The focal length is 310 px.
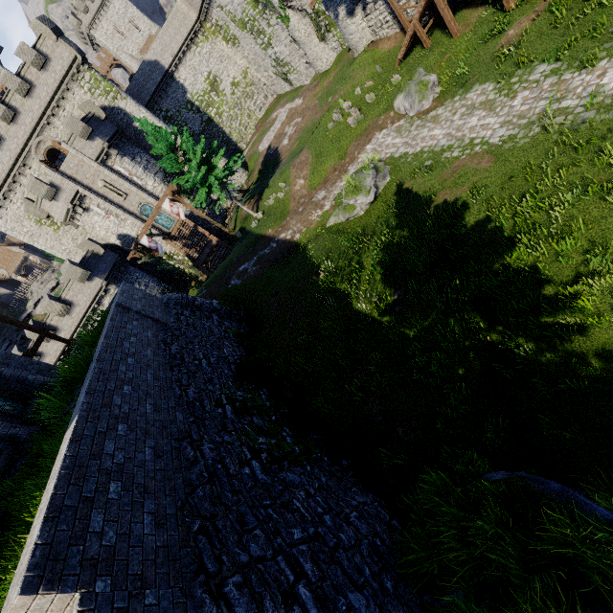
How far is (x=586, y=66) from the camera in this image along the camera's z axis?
1024cm

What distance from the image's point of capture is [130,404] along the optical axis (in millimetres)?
7062

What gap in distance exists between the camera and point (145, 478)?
5.48 metres

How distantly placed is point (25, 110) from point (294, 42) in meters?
28.8

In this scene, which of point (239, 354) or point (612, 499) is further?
point (239, 354)

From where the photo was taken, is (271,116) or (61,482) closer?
(61,482)

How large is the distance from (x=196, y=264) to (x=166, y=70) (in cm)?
3084

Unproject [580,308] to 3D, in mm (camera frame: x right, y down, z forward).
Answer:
(6568, 57, 7336)

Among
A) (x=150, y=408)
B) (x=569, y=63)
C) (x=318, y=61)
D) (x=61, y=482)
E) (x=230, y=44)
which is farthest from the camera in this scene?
(x=230, y=44)

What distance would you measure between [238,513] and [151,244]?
26516 millimetres

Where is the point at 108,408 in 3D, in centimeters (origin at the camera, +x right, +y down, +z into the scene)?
(-422, 218, 654)

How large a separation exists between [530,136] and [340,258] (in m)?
8.17

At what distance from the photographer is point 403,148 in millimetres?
16328

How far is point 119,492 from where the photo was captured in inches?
195

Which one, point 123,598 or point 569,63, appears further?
point 569,63

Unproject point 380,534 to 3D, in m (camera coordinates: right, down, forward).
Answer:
(1.59, 4.89, 6.55)

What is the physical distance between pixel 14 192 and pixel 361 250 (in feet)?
127

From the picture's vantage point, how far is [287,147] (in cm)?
3275

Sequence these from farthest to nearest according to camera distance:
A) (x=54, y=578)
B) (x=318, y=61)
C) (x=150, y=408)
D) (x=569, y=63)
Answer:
(x=318, y=61), (x=569, y=63), (x=150, y=408), (x=54, y=578)

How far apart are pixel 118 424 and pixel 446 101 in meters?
18.9

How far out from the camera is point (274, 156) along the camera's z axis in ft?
114

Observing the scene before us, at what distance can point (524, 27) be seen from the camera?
12.8 m

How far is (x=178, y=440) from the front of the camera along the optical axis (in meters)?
6.88
